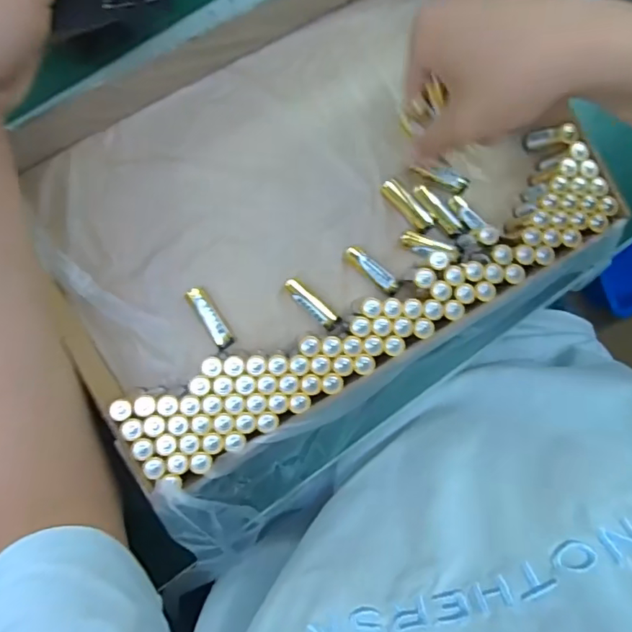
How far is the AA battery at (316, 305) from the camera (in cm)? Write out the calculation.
Endpoints: (286, 281), (336, 326)
Actual size ≈ 4.9 cm
Apparent size = √((336 − 286)² + (326 − 281)²) = 67 px
Focal length ≈ 530 px
Distance from the camera = focal length × actual size / apparent size = 530 × 4.9 / 67 = 38.8 cm
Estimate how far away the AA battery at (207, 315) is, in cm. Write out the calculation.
Endpoints: (191, 289), (229, 347)
Actual size ≈ 5.0 cm
Apparent size = √((229 − 191)² + (347 − 289)²) = 69 px
Distance from the camera = focal length × actual size / apparent size = 530 × 5.0 / 69 = 38.4 cm
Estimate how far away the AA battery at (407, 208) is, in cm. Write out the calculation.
Endpoints: (384, 182), (430, 228)
Actual size ≈ 4.8 cm
Apparent size = √((430 − 384)² + (228 − 182)²) = 65 px
Distance from the camera = focal length × actual size / apparent size = 530 × 4.8 / 65 = 39.1 cm
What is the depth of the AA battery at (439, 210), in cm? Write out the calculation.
Endpoints: (416, 186), (460, 235)
Actual size ≈ 4.9 cm
Apparent size = √((460 − 416)² + (235 − 186)²) = 66 px
Distance from the camera = focal length × actual size / apparent size = 530 × 4.9 / 66 = 39.3 cm
